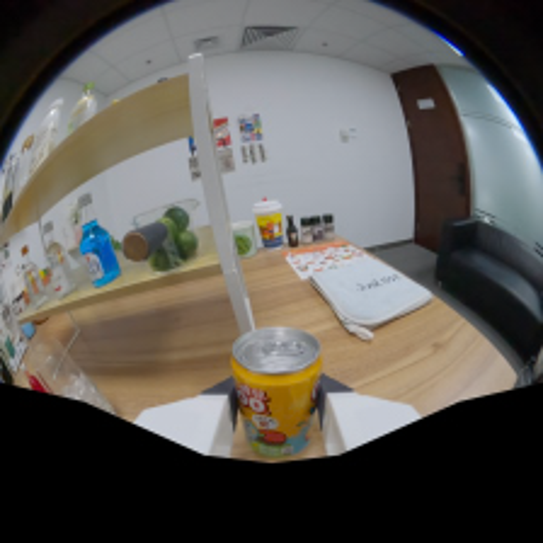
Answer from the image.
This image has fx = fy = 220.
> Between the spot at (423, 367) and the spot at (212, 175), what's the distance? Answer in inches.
Around 12.1 in, point to point.
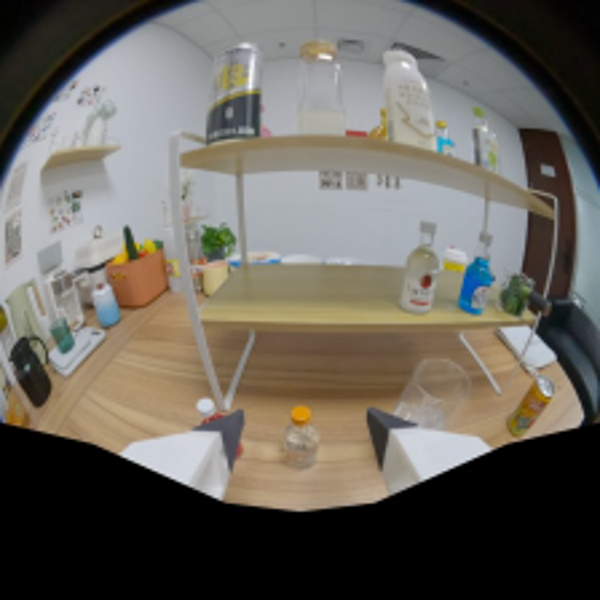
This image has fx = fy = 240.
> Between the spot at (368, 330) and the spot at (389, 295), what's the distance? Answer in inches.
Around 3.1 in, point to point.
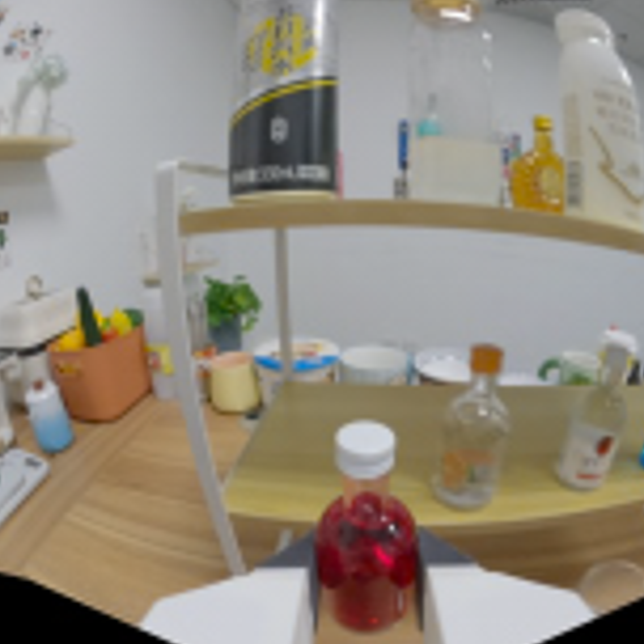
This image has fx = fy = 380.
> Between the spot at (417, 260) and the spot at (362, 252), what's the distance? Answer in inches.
Around 11.8 in, point to point.
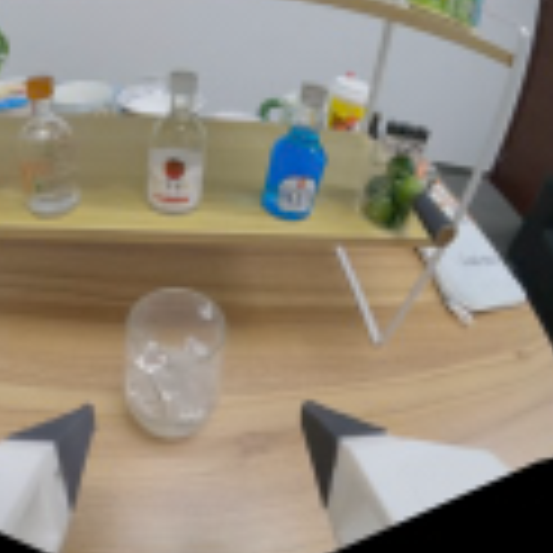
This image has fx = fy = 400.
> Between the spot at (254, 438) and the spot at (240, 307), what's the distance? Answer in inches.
Around 6.0 in, point to point.
